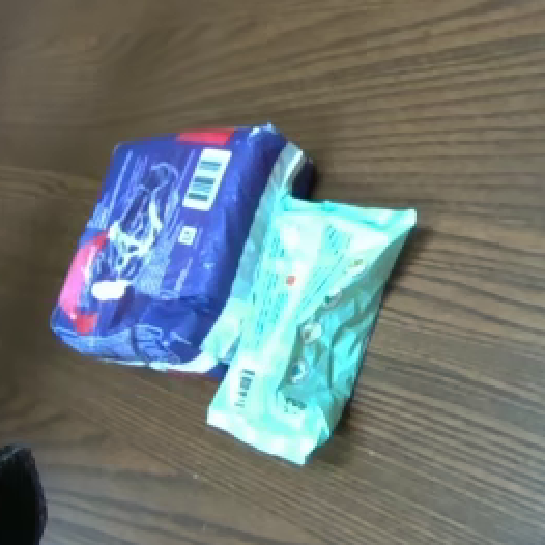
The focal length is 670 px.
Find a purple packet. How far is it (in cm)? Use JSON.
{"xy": [156, 284], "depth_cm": 33.6}
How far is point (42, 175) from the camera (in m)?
0.54
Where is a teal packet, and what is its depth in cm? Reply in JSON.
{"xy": [332, 247], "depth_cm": 31.6}
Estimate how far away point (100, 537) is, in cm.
38.6
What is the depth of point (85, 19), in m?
0.58
